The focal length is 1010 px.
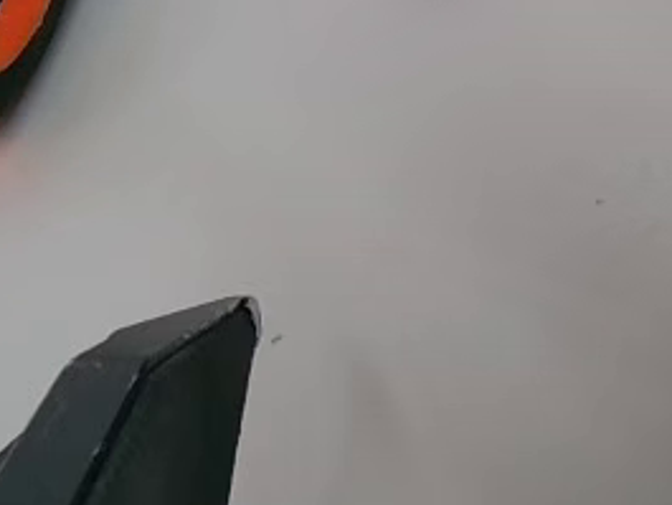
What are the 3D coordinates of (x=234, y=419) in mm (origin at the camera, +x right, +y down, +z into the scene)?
(-10, 16, 100)

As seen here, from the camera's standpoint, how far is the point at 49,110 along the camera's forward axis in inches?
7.84

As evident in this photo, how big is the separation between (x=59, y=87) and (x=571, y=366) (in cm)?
12.4

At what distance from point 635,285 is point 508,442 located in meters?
0.025

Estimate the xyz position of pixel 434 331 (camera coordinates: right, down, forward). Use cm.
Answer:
(1.3, 1.0, 12.9)

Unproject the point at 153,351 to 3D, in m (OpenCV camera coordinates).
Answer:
(-0.014, 0.008, 0.081)

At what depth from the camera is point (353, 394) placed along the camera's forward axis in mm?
130

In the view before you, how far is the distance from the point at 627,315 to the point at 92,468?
0.232ft

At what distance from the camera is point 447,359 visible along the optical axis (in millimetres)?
127

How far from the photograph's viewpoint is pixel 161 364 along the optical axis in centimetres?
7.9

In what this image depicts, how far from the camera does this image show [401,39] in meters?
0.158

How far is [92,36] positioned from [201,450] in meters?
0.133

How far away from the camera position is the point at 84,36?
20.4 cm

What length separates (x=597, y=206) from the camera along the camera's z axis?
0.126m

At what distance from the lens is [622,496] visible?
0.355 feet

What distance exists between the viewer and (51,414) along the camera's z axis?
74mm

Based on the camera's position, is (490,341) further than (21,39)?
No

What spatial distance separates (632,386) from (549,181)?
3.2 centimetres
